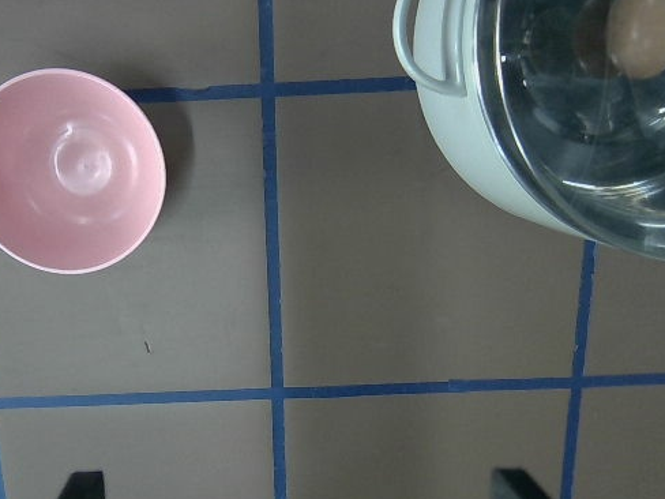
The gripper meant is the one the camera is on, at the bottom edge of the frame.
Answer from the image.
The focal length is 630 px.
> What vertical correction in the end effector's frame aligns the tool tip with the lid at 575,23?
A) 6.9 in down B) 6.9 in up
B
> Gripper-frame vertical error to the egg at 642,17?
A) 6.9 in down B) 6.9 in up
B
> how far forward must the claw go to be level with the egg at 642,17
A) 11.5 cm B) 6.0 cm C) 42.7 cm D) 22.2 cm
D
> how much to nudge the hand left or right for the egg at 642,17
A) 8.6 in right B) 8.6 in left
A
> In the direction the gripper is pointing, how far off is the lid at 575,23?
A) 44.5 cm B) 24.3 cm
B
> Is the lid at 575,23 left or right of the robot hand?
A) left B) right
B
